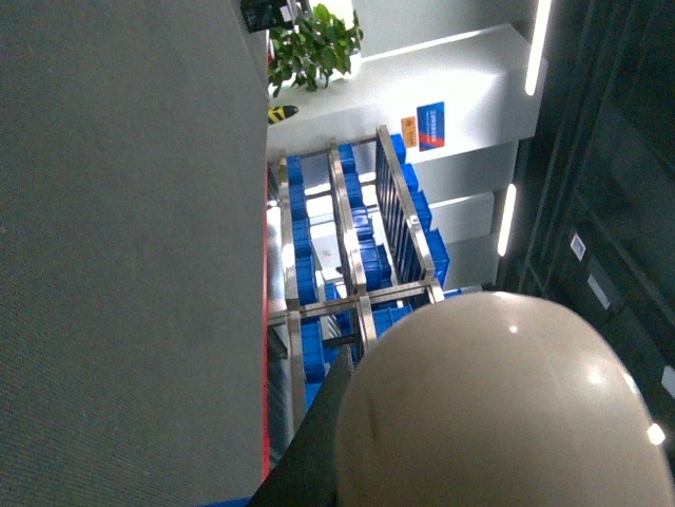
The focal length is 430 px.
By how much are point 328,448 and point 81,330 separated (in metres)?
0.276

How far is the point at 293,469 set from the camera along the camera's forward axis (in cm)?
8.1

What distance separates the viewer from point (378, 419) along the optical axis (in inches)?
3.01

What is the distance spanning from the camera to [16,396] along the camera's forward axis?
23.3 centimetres

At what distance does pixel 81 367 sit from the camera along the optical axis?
285 millimetres

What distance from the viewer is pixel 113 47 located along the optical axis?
0.419 metres

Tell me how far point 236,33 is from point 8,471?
1.046 metres

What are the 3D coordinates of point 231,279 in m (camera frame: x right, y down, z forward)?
(-0.174, 0.024, 0.641)

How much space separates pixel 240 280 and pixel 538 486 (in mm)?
650

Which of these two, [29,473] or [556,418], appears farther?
[29,473]

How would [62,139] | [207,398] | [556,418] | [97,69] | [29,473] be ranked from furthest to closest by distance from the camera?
[207,398] > [97,69] > [62,139] > [29,473] > [556,418]

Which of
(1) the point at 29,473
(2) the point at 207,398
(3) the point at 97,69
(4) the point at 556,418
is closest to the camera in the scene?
(4) the point at 556,418

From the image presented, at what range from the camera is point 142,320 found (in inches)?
14.62

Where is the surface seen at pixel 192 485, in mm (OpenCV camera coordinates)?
(-145, 210, 398)

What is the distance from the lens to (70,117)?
329 millimetres

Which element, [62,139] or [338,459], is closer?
[338,459]

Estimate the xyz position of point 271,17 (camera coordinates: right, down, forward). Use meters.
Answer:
(-0.220, -0.721, 1.233)

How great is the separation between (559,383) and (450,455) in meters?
0.022

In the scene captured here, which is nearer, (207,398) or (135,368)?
(135,368)

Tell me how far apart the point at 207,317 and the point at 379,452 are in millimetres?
480

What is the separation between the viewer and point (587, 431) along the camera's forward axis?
6.6cm

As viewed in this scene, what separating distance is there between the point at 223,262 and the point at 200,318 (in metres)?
0.136

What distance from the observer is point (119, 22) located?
1.453 feet
